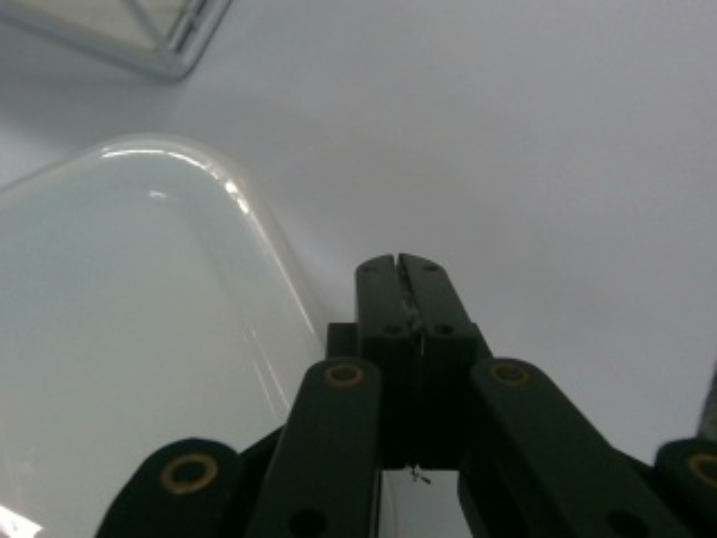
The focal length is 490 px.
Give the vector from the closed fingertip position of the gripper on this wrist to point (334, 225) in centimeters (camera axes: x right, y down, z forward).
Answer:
(-1.6, -2.2, 5.7)

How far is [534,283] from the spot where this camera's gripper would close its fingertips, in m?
0.071

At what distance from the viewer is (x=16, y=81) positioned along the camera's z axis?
7.45 inches

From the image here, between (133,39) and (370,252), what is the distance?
0.381ft

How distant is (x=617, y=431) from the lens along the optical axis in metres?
0.152

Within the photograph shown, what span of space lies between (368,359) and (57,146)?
0.549ft

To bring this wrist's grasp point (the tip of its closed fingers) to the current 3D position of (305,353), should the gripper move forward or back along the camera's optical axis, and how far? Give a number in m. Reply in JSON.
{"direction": "forward", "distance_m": 0.049}

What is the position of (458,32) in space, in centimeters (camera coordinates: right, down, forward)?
(3.6, -8.6, 17.7)

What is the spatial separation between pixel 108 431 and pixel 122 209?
0.078 m

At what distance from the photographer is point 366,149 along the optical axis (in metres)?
0.173

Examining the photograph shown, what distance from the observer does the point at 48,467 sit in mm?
162

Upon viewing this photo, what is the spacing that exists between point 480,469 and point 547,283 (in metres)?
0.105

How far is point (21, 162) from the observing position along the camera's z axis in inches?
7.22

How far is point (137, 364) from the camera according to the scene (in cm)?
16.4

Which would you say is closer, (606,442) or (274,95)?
(606,442)

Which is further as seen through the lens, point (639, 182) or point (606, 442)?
point (639, 182)

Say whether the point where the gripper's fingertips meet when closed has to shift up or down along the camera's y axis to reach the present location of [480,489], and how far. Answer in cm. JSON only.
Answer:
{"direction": "down", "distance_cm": 2.5}

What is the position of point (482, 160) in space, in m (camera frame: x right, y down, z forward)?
(0.043, -0.038, 0.170)

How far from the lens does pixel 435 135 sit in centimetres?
17.2

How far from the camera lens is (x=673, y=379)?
0.153 metres

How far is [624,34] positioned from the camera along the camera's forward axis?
0.172m

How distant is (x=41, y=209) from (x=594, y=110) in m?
0.203

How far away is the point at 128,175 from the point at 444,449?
15.4cm

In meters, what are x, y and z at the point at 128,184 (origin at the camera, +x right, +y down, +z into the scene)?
(-0.084, -0.031, 0.178)
